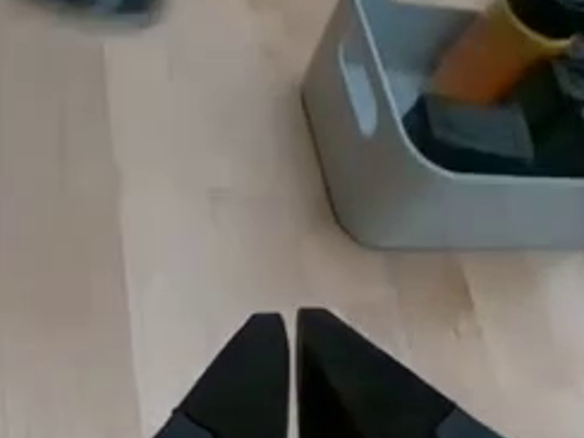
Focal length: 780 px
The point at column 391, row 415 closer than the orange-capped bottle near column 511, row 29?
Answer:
Yes
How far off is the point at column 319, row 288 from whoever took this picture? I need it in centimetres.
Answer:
I'd say 39.5 cm.
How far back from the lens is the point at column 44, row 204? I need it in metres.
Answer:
About 0.358 m from the camera.
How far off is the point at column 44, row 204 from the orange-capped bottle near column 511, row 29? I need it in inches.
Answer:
10.2 in
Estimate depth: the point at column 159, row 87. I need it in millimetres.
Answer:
About 420 mm from the camera.
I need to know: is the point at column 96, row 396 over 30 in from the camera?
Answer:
No
